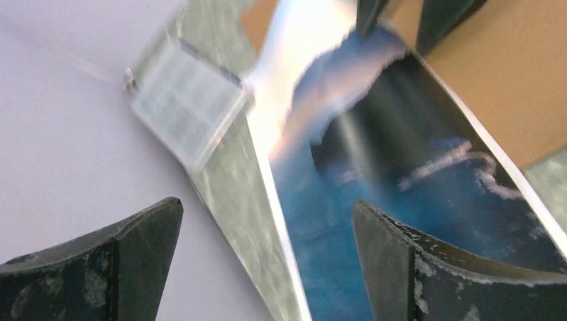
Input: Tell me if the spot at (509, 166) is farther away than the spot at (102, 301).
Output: Yes
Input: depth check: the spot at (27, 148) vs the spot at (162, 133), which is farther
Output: The spot at (162, 133)
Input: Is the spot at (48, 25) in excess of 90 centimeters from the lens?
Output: No
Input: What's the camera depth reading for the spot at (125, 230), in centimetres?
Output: Approximately 9.4 centimeters
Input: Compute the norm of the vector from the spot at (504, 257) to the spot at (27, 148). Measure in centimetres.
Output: Approximately 47.9 centimeters
